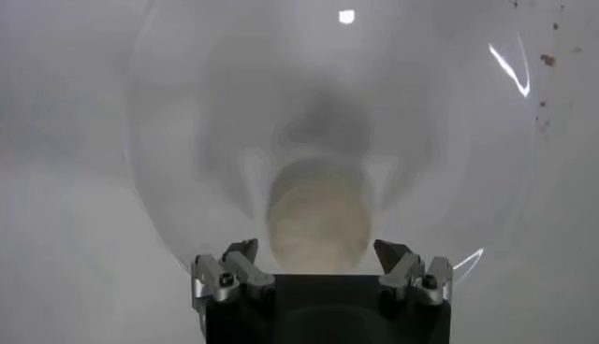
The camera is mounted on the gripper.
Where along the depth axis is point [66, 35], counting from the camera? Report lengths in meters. 0.227
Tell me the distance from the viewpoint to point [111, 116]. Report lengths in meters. 0.236
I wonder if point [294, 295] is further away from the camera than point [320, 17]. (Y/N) N
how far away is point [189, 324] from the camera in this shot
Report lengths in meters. 0.257
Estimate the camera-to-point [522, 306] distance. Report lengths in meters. 0.301
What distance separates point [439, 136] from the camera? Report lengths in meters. 0.268
